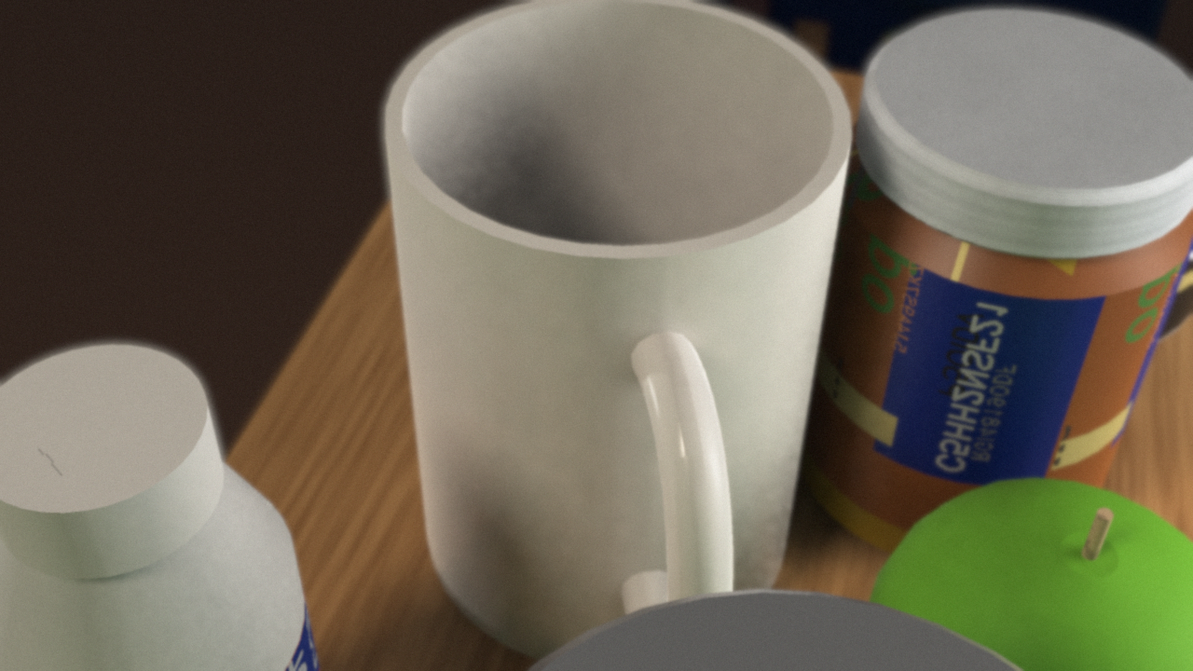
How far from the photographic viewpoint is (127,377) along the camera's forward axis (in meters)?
0.19

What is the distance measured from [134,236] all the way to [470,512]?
2.10 m

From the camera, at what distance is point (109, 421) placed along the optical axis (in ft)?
0.61

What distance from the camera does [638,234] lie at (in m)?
0.30

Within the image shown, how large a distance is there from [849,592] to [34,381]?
0.573 ft

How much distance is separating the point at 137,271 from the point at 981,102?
2.07 metres

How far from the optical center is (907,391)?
0.27m

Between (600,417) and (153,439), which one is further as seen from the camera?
(600,417)

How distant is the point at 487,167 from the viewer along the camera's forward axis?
0.28 metres

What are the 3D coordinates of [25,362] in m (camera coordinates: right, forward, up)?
(-0.811, 2.029, -0.038)

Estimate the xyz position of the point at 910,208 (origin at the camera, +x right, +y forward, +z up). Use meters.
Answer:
(0.055, 0.250, 0.022)

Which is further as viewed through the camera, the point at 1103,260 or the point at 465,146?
the point at 465,146

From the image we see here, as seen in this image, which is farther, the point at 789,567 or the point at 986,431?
the point at 789,567

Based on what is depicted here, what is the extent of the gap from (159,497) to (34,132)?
2464 mm

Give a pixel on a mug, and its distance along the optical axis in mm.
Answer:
[610,320], 220 mm

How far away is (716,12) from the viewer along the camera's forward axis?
264 mm

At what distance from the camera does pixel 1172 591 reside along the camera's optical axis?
0.23 meters

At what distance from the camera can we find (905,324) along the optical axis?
0.26 metres
